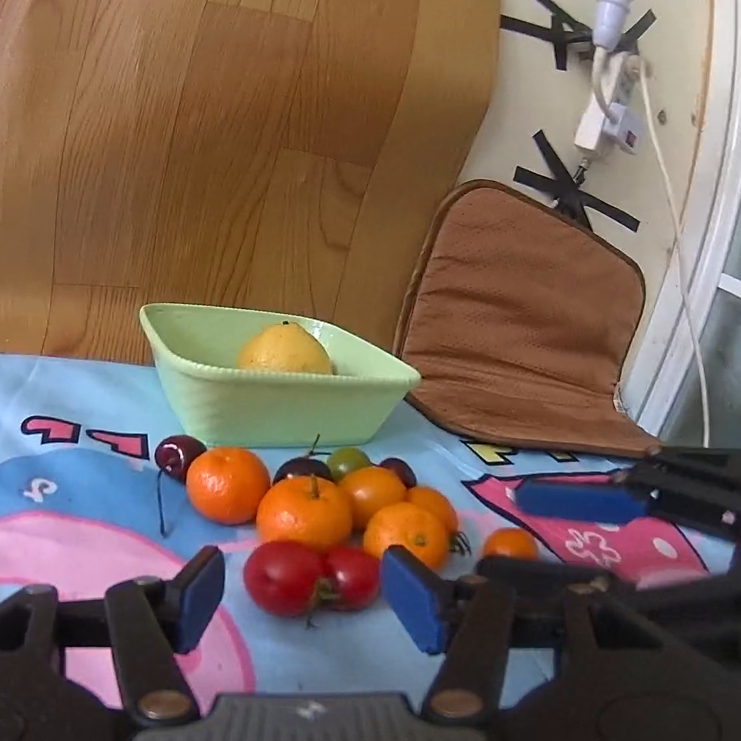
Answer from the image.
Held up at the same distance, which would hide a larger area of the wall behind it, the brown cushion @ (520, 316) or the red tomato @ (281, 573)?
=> The brown cushion
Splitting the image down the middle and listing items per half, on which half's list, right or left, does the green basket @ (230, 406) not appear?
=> Right
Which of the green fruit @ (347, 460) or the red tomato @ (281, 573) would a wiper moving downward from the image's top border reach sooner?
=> The green fruit
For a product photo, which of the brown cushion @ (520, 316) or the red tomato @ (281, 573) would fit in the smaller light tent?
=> The red tomato
